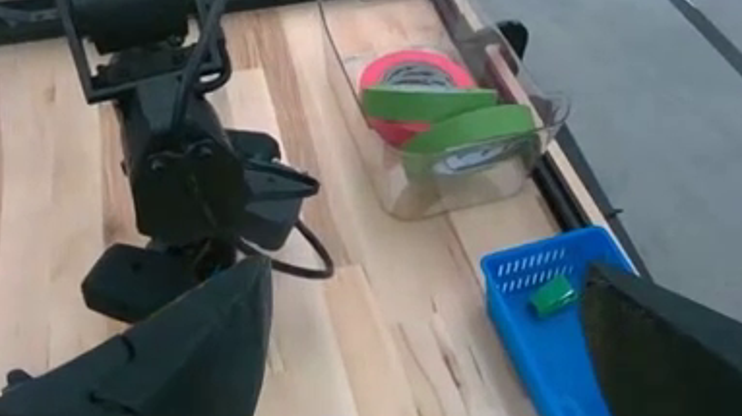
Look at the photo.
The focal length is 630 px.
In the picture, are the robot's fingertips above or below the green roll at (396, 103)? below
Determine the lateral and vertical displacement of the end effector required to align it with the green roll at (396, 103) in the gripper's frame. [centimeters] right by 1.1 and down by 7.3
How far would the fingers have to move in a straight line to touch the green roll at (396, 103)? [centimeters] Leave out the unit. 43.0
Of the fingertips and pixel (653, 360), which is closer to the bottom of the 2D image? pixel (653, 360)
